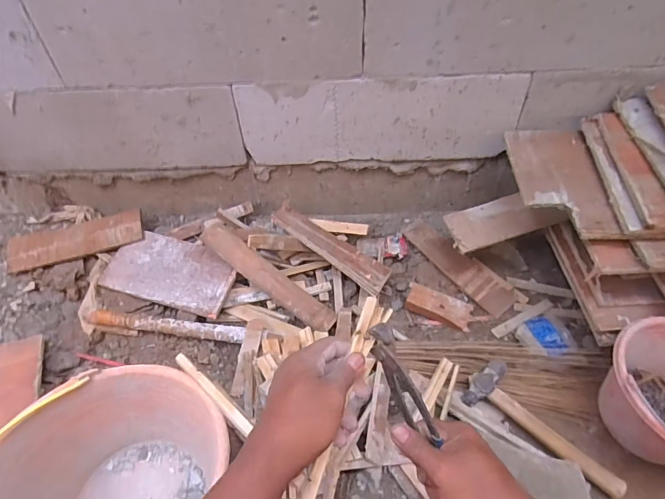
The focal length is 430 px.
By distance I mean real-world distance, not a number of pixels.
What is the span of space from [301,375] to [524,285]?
871 millimetres

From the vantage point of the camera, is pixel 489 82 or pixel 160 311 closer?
pixel 489 82

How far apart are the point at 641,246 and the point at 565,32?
0.44 meters

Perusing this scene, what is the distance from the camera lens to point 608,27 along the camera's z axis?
84.0 centimetres

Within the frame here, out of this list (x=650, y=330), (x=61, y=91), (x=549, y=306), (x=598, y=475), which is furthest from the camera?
(x=549, y=306)

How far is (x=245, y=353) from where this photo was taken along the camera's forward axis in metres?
0.87

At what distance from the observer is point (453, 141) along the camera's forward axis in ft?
3.39

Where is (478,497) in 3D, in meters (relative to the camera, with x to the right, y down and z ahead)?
(0.117, 0.199, 0.346)

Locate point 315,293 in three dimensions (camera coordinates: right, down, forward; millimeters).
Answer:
(-40, 105, 1039)

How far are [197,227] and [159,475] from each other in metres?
0.58

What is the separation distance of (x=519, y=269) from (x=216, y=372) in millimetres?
773

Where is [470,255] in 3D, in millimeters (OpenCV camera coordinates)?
(356, 16, 1120)

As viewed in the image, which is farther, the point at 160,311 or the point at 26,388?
the point at 160,311

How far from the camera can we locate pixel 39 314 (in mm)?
995

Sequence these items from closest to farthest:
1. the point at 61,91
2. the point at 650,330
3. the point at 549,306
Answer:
the point at 650,330, the point at 61,91, the point at 549,306

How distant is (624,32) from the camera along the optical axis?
0.84 meters

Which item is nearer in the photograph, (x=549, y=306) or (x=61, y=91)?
(x=61, y=91)

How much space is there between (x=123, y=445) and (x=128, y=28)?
784mm

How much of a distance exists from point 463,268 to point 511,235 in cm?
16.0

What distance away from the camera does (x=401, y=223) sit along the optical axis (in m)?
1.18

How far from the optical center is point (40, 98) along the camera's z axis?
3.102ft

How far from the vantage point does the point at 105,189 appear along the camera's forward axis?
1.12 meters

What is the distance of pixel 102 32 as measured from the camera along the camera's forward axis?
0.84m
